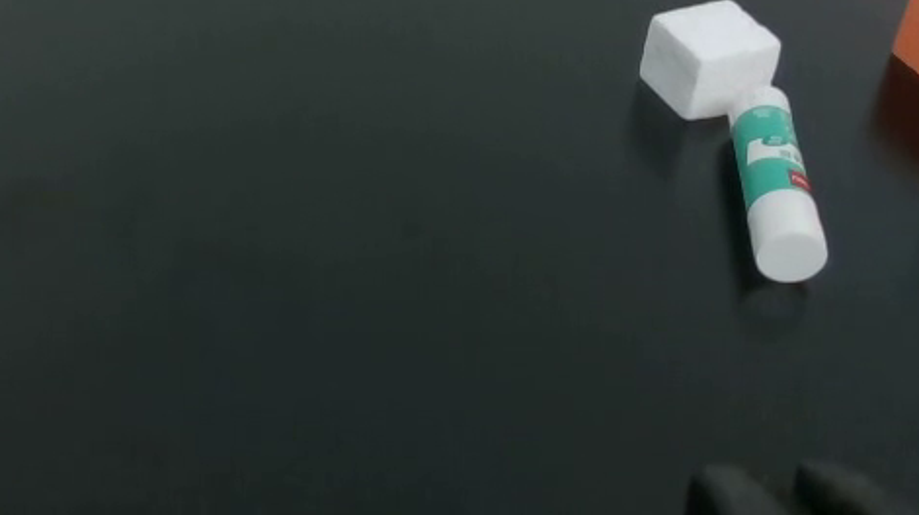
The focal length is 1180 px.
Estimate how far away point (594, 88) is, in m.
0.459
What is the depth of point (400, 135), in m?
0.431
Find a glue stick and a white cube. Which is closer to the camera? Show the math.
Glue stick: pixel (773, 186), depth ~ 38.3 cm
White cube: pixel (711, 55), depth ~ 43.0 cm
Compare the depths: 38.3 < 43.0
Closer: glue stick
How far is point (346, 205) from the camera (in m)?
0.396
